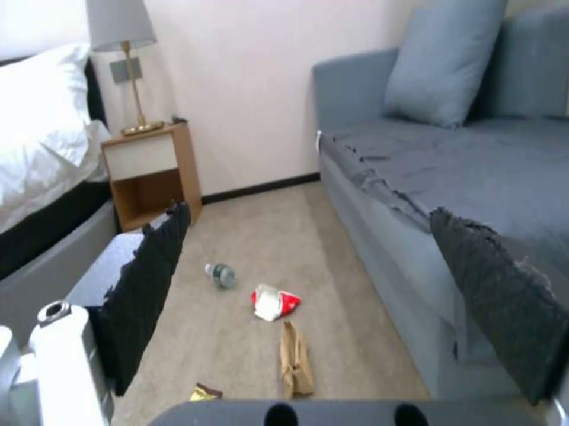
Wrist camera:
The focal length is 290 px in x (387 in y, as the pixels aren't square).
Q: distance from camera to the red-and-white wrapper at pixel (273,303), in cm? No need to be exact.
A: 94 centimetres
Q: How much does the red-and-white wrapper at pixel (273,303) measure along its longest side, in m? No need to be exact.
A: 0.14 metres
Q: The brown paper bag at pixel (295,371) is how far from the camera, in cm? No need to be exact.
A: 68 centimetres
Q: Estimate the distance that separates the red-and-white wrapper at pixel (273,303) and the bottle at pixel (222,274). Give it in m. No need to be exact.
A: 0.25 metres
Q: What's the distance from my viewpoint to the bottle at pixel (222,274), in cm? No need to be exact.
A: 109 centimetres
